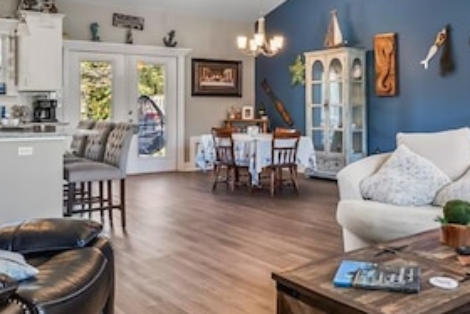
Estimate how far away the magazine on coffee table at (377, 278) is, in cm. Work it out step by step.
Endpoints: (335, 274), (421, 281)
True size ≈ 32.5 cm
Size in pixels = √((421 − 335)² + (281 − 274)²) = 86 px
Focal length ≈ 520 px
Depth = focal length × true size ÷ size in pixels = 520 × 32.5 ÷ 86 = 196.5 cm
